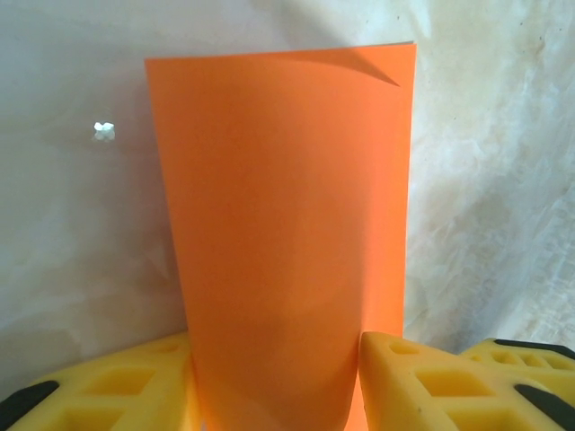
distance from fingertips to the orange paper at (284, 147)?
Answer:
53 millimetres.
